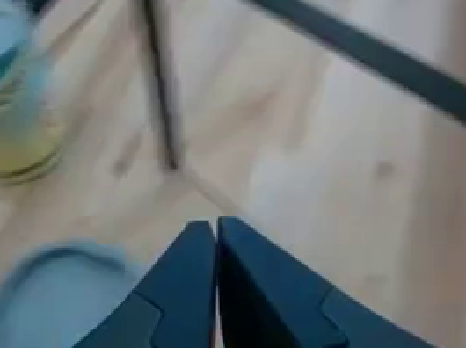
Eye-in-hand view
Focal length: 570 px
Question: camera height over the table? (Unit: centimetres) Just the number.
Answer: 28.2

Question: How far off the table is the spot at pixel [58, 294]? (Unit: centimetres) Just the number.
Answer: 7.2

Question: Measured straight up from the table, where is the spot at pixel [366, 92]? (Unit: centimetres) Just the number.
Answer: 0.0

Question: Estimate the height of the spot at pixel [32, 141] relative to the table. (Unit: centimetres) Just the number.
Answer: 3.1

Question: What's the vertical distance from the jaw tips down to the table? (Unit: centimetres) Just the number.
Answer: 18.6

